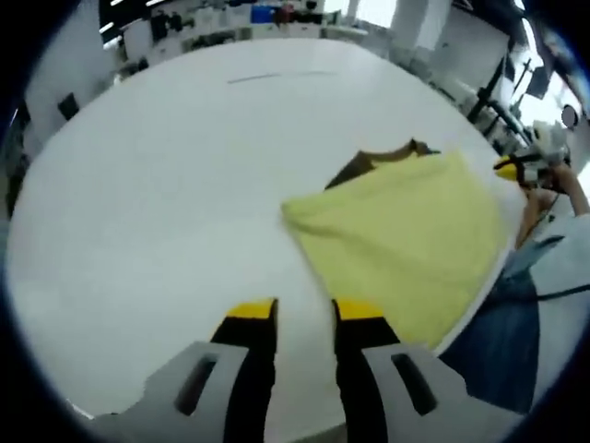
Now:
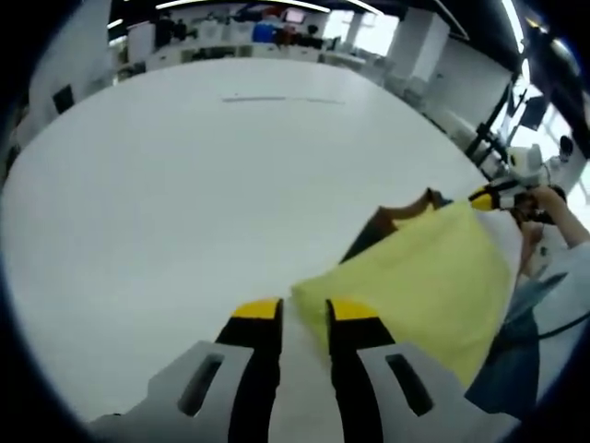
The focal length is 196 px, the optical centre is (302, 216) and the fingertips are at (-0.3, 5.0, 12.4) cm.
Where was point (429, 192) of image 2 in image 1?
[413, 142]
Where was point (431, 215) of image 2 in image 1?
[415, 161]
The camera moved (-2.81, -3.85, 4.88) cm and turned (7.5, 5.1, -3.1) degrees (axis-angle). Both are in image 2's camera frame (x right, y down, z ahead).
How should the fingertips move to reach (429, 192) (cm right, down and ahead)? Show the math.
Match in image 1: (413, 142)
Lens distortion: large, but it mostly cancels out here
Without the rotation = (413, 142) rotated by (-7.5, -5.1, 3.1) degrees = (390, 178)
Shift in x = 390 - 429 = -39 px
Pixels from centre = 390 - 302 = 88 px
Depth = (focal length * move right - pixels from centre * move ahead) / shift = (196 * (-2.81) - 88 * 4.88) / (-39) = (-550.76 - 429.44) / (-39) = -980.2 / (-39) = 25.1 cm
Right of the camera: about 19.2 cm
Down from the camera: about -3.7 cm
From the fingertips = (right, down, depth) - fingertips = (19.2, -3.7, 25.1) - (-0.3, 5.0, 12.4) = (19.5, -8.7, 12.7) cm
Between the fingers? no
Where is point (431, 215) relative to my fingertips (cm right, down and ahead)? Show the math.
Match in image 1: (415, 161)
Lens distortion: too large to triangulate
Depth: about 21.8 cm
Right of the camera: about 17.1 cm
Down from the camera: about -0.2 cm
From the fingertips = (right, down, depth) - fingertips = (17.1, -0.2, 21.8) - (-0.3, 5.0, 12.4) = (17.4, -5.2, 9.4) cm
Between the fingers? no
